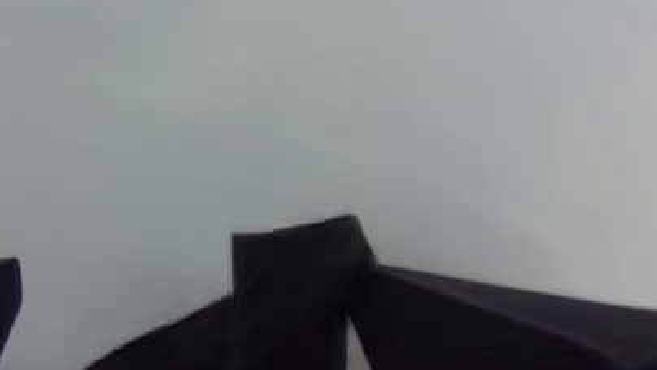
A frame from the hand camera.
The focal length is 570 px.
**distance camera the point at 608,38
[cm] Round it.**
22 centimetres

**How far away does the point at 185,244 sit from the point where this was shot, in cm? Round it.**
26 centimetres

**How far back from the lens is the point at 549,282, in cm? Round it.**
31 centimetres

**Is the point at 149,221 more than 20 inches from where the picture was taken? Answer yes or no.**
no

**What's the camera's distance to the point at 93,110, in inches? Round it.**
8 inches

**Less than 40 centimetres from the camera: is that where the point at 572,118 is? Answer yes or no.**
yes

